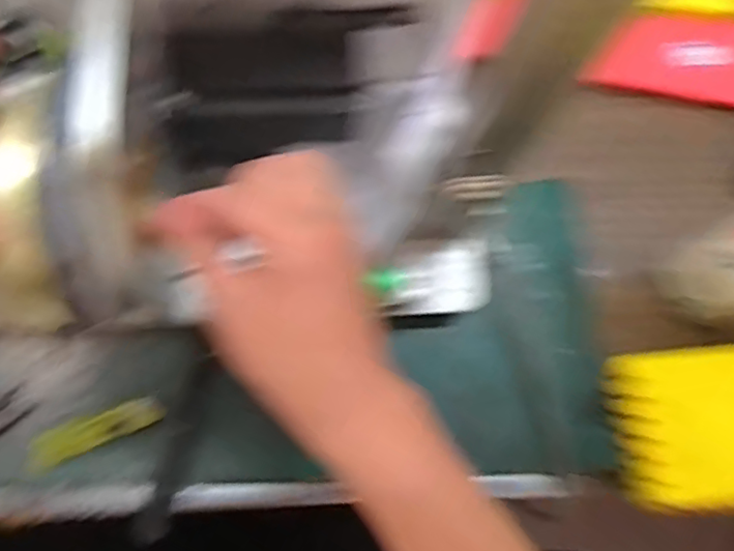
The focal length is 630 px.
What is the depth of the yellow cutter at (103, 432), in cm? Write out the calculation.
Edge pixels: (28, 461), (159, 402)
Actual size across the view: about 9.4 cm
Apparent size = sqrt((159 - 28)^2 + (461 - 402)^2) = 144 px
Depth = focal length * actual size / apparent size = 630 * 9.4 / 144 = 41.1 cm
